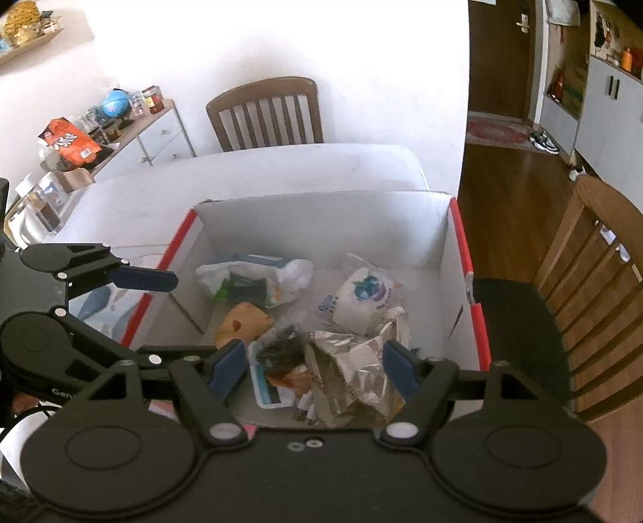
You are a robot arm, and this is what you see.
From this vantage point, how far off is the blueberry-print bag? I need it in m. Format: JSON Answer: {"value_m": 0.262}
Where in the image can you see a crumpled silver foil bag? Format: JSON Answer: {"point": [354, 362]}
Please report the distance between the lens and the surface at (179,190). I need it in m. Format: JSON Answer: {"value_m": 0.531}
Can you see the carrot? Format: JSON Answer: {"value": false}
